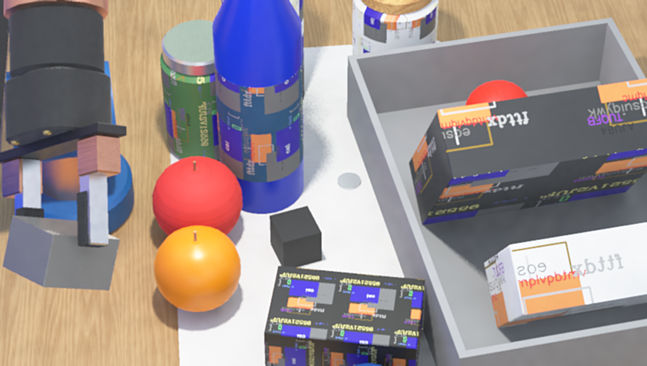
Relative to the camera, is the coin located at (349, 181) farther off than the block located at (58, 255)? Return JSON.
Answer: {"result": true}
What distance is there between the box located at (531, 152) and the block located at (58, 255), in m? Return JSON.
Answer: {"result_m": 0.53}
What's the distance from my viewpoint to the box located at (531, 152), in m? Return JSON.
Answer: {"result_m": 1.40}
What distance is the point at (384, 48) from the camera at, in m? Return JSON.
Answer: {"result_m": 1.62}
